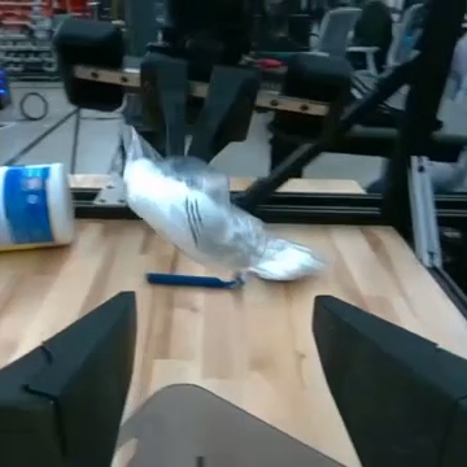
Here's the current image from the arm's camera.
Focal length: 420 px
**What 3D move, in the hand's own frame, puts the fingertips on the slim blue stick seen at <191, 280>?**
left 0.8 cm; down 15.7 cm; forward 34.3 cm

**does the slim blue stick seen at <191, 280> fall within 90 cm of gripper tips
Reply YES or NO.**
YES

